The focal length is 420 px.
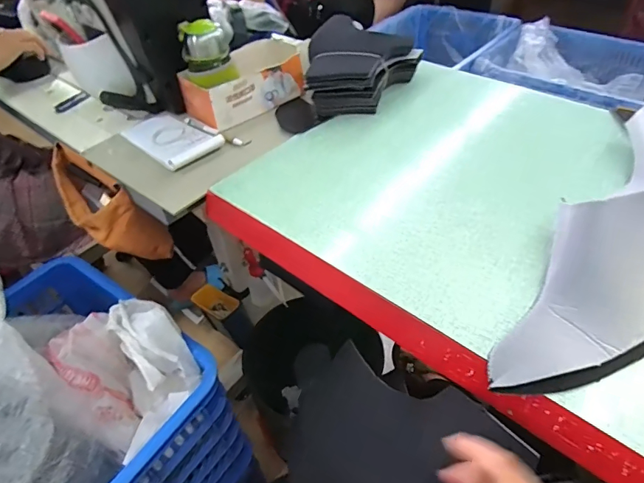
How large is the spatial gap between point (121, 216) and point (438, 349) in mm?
490

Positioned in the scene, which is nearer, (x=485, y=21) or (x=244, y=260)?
(x=244, y=260)

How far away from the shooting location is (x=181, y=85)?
675 millimetres

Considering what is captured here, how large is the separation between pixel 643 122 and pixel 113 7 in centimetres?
73.7

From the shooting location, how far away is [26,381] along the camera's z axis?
0.469 metres

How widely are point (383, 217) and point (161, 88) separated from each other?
0.450 metres

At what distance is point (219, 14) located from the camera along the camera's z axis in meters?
0.761

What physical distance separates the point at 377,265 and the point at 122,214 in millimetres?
401

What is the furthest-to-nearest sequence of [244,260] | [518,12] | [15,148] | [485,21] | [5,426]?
[518,12] > [485,21] > [15,148] > [244,260] > [5,426]

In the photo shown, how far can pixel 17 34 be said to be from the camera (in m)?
0.793

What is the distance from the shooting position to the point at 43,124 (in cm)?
74.3

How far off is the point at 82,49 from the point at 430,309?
0.628 m

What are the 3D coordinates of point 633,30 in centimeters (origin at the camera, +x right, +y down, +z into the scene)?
(90.3, -61.2, 122.7)

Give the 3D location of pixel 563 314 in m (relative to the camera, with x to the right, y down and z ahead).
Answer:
(0.224, 0.068, 0.393)

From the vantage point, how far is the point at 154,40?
0.618 meters

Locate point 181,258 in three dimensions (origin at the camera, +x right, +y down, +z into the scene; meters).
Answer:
(-0.376, 0.045, 1.125)

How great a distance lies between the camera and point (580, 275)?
1.353ft

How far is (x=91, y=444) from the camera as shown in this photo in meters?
0.491

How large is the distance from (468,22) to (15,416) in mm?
1592

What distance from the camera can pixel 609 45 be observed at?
1.248m

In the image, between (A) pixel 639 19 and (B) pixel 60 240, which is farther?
(A) pixel 639 19

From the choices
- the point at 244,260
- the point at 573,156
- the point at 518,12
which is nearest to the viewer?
the point at 573,156

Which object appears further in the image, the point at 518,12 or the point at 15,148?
the point at 518,12
